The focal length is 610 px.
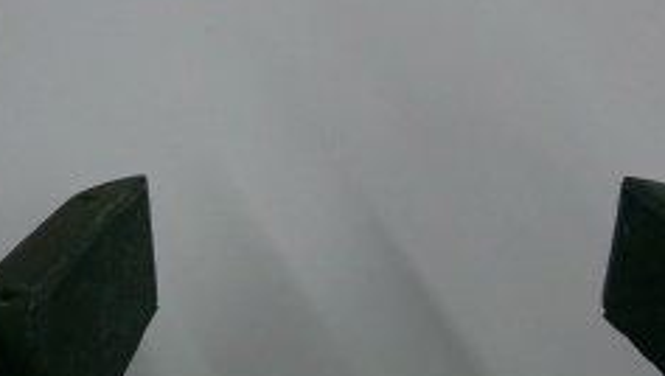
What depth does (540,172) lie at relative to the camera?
162 mm

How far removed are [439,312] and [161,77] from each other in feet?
0.28

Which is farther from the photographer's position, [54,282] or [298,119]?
[298,119]

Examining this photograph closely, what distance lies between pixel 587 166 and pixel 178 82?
0.11 meters

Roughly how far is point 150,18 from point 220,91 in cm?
2.7

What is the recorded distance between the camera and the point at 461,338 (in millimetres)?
136

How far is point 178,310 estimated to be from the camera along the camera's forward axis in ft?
0.41

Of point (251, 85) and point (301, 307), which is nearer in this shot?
point (301, 307)

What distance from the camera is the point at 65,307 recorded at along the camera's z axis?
68 mm

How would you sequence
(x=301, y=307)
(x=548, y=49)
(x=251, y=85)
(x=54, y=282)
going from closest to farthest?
(x=54, y=282) < (x=301, y=307) < (x=251, y=85) < (x=548, y=49)

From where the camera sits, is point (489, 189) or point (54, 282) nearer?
point (54, 282)

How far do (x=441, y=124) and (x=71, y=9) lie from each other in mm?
98

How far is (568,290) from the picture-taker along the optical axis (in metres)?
0.15

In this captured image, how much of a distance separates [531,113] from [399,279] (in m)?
0.07

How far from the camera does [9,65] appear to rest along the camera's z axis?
0.14 m

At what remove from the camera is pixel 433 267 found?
0.14 metres

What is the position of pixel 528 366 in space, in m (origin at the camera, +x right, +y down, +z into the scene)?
(0.044, 0.040, 0.137)

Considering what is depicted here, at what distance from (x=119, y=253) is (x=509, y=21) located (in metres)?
0.14

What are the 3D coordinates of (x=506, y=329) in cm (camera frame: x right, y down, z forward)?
(4.0, 3.2, 14.0)

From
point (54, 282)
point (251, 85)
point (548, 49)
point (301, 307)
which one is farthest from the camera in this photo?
point (548, 49)

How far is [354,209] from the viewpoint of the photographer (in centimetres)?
14.4

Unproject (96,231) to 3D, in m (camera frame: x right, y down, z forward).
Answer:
(-0.030, 0.005, 0.077)

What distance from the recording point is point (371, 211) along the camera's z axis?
0.473 ft
